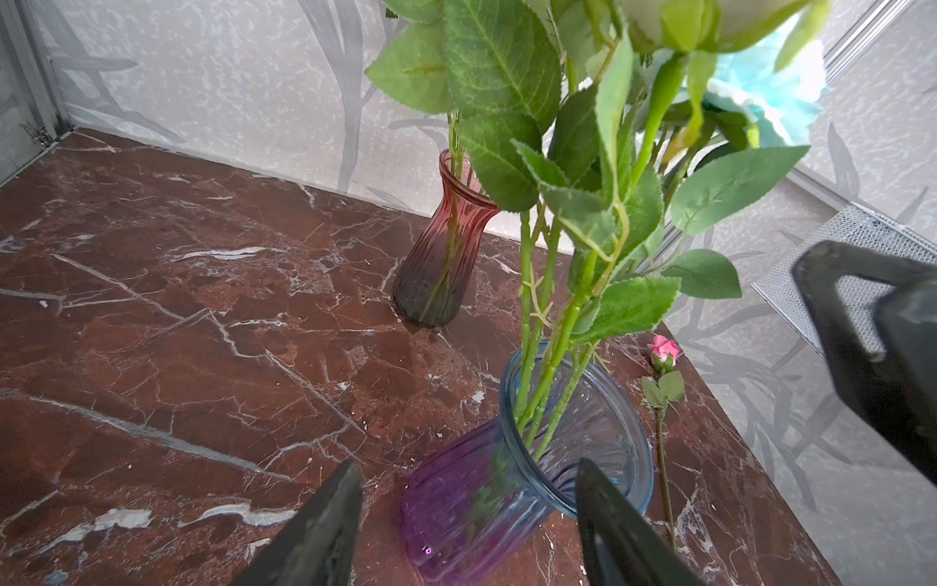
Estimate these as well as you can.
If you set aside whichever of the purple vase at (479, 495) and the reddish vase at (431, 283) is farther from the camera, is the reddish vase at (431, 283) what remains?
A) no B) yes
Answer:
A
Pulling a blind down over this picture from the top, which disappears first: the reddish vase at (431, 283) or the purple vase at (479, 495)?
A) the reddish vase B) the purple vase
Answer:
A
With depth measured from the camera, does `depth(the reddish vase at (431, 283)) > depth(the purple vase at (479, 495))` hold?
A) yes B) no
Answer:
A
